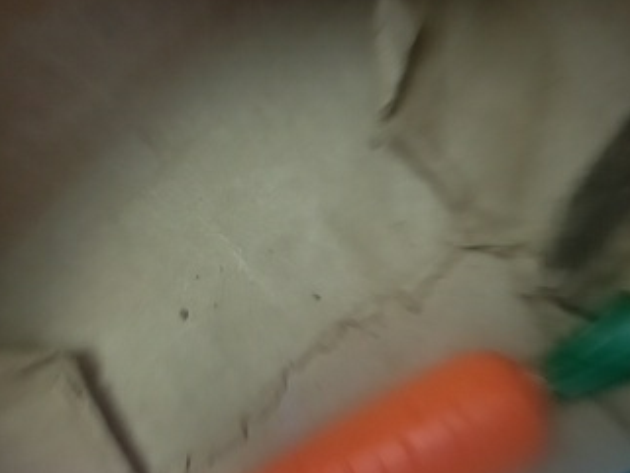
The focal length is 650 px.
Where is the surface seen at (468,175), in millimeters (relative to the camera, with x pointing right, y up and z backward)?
(37, 15, -160)

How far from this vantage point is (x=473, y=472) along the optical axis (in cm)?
13.7

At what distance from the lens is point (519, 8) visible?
16.4 centimetres

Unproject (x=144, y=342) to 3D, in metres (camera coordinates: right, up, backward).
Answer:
(-0.042, -0.026, -0.157)

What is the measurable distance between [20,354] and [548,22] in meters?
0.153

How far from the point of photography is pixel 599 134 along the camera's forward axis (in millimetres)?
159

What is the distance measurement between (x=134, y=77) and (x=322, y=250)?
0.200ft

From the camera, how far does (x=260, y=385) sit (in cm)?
15.6

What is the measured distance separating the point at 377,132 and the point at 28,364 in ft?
0.334

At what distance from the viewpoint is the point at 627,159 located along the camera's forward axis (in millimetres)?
152

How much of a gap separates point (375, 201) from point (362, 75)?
3.1 centimetres

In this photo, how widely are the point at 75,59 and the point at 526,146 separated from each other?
10.8cm

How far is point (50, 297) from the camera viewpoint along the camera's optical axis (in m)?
0.157

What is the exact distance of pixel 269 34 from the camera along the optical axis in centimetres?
16.5

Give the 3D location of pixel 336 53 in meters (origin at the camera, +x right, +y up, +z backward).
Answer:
(0.005, 0.045, -0.165)

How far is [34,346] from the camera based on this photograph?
0.155 metres

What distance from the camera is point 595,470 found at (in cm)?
14.9

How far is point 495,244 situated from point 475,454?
0.169 feet
